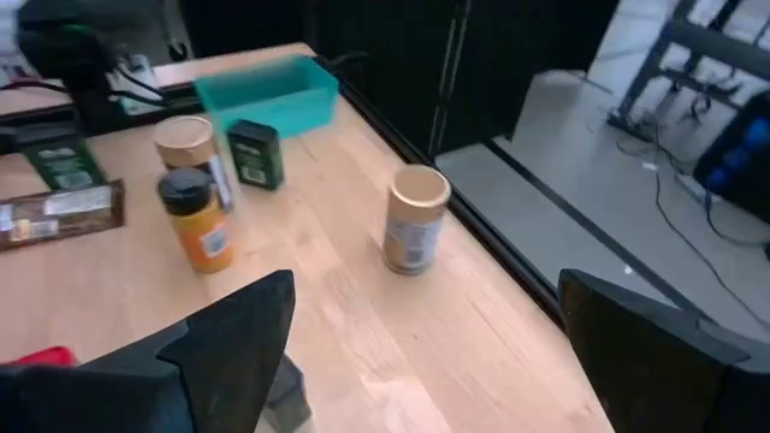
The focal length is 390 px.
After a vertical cut through the gripper's center, which piece, left or right, should I keep to hold on to the black lid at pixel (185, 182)? left
Keeping the black lid visible while masking the round tan cylinder at pixel (421, 190), from which side of the image should a card slide in: left or right? right
